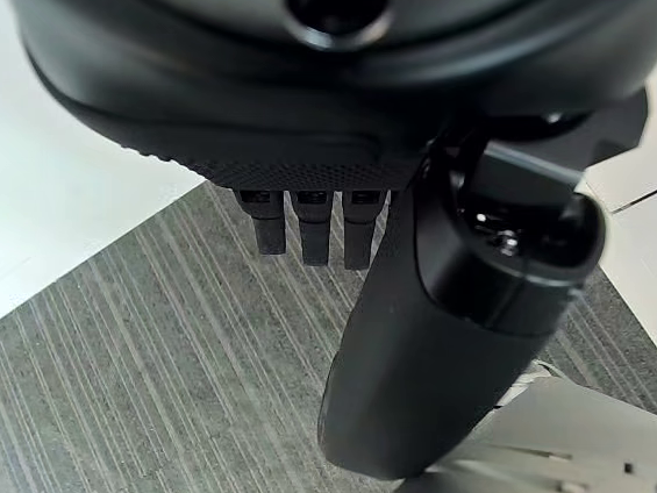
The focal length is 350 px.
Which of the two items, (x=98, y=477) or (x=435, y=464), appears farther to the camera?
(x=98, y=477)

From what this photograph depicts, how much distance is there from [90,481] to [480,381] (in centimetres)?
79.6

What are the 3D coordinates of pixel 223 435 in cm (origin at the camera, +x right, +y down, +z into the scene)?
(-17.0, 30.9, 57.7)

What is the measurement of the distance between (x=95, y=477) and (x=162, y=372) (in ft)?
0.709

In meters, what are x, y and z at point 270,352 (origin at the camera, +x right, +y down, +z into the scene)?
(-0.095, 0.175, 0.577)

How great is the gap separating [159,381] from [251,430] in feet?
0.588

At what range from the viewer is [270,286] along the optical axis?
0.588 metres

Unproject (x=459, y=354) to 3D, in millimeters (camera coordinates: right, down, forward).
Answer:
(25, 21, 66)

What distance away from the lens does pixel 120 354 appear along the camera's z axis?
24.70 inches

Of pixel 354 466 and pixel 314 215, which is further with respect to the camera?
pixel 314 215

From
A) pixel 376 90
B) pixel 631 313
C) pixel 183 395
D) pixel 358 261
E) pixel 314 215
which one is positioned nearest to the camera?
pixel 376 90

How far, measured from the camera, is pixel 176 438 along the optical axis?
591 mm

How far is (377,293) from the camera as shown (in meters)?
0.075

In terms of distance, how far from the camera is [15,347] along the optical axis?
2.205ft

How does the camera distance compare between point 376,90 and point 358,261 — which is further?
point 358,261

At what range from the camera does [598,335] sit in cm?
50.0

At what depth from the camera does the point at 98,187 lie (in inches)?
21.26

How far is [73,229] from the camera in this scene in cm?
60.0

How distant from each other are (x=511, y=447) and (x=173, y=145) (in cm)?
12.0

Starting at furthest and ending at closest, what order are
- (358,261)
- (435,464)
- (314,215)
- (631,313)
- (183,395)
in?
1. (183,395)
2. (631,313)
3. (358,261)
4. (314,215)
5. (435,464)

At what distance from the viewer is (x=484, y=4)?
4.3 centimetres

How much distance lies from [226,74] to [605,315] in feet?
2.059

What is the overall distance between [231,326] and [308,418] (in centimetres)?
19.4
